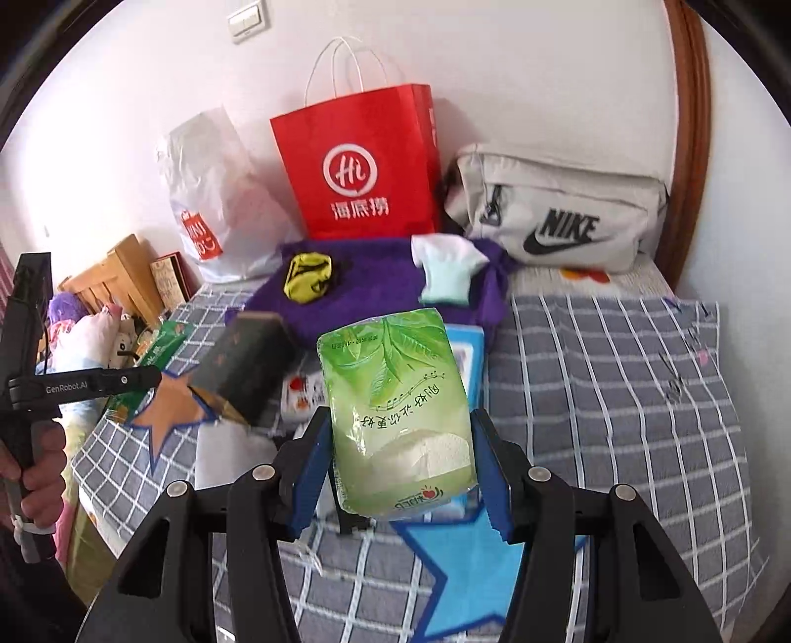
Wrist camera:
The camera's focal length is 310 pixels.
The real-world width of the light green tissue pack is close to 5 centimetres.
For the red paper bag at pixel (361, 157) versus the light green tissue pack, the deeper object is the red paper bag.
